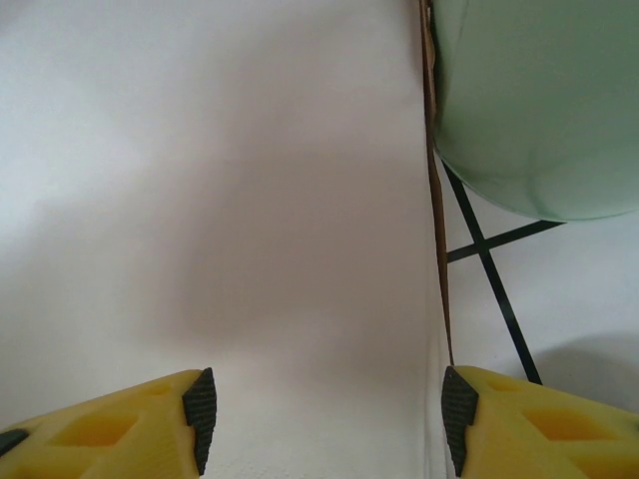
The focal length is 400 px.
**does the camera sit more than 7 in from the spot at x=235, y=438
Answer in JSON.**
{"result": false}

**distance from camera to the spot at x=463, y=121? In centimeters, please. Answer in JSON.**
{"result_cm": 10.9}

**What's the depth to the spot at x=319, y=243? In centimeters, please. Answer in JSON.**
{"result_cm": 11.9}

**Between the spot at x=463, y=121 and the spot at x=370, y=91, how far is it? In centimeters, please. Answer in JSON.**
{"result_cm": 2.9}

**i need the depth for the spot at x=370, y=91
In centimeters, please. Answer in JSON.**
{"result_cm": 11.8}

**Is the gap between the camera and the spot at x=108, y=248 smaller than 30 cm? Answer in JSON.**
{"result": true}

